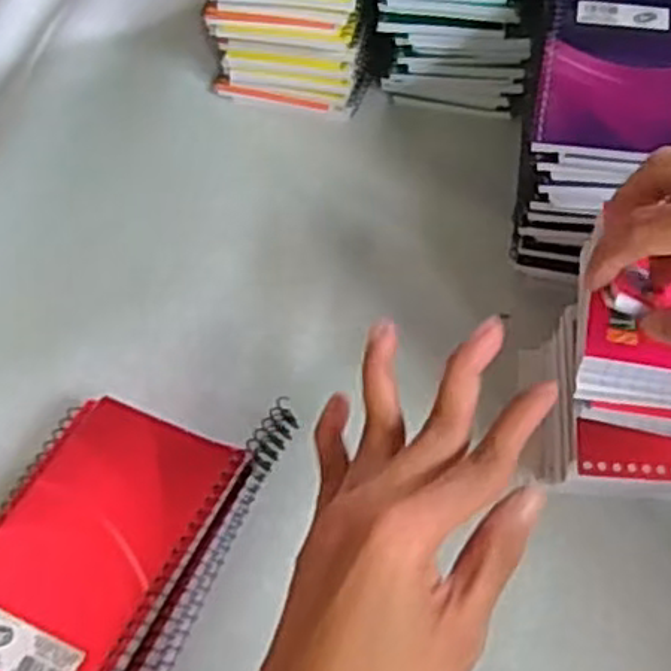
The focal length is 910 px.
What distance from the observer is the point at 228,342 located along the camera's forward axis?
514 millimetres

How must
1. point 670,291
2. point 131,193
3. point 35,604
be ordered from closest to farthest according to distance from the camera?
point 670,291 → point 35,604 → point 131,193

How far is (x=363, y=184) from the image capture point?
0.561m

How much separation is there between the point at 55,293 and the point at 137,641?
0.651ft

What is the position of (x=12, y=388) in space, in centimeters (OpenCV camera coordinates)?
(-15.9, 2.3, 49.6)

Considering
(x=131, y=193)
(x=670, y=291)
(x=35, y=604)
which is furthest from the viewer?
(x=131, y=193)

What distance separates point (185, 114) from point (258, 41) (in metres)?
0.071

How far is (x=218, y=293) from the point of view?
0.526 meters

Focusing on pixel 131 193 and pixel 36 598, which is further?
pixel 131 193

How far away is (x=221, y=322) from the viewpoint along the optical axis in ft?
1.703

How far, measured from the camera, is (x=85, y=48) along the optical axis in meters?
0.635

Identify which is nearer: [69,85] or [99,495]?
[99,495]

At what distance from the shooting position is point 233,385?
50.4 centimetres

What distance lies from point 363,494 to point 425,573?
0.034m

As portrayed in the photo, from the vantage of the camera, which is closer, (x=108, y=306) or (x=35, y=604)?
(x=35, y=604)

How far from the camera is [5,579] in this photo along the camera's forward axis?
423 millimetres

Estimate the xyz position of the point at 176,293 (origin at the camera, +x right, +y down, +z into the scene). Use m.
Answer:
(-0.086, -0.026, 0.524)

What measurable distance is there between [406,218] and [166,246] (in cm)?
13.9

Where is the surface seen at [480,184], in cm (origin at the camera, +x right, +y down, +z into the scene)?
(9.1, -9.5, 55.5)

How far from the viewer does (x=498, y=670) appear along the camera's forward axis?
0.402m

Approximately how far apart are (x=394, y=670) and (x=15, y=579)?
19.5 cm

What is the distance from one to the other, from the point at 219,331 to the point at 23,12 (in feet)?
1.068

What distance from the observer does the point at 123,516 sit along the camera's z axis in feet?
1.404
